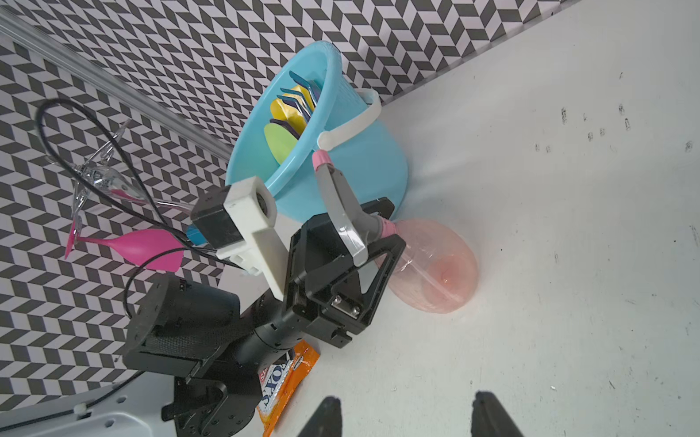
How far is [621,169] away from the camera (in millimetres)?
241

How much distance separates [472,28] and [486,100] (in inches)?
5.23

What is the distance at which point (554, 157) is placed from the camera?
0.944ft

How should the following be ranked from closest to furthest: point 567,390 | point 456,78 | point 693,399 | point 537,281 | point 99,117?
1. point 693,399
2. point 567,390
3. point 537,281
4. point 456,78
5. point 99,117

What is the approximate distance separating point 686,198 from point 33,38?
3.390 feet

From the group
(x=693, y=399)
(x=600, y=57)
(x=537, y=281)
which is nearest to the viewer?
(x=693, y=399)

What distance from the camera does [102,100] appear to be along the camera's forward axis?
2.409ft

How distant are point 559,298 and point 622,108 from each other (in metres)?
0.18

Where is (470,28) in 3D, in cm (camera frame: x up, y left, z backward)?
(26.7, -18.4, -44.2)

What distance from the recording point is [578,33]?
1.079 ft

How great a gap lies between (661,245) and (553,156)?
4.76 inches

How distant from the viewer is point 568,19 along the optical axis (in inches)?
13.62

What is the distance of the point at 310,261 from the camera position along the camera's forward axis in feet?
0.80

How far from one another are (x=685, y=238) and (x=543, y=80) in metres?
0.22

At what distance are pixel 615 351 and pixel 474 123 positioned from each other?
28.2 cm

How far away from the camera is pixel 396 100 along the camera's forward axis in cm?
52.6

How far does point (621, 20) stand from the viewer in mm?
298

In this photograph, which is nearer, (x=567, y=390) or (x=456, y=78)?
(x=567, y=390)

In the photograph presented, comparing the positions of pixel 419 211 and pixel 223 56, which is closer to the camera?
pixel 419 211

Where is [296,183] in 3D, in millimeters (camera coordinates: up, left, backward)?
(35, 56, -336)

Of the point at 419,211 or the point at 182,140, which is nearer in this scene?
the point at 419,211

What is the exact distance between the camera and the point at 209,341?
26.2 centimetres

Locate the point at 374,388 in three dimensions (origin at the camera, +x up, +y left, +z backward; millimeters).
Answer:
(-181, -30, -329)
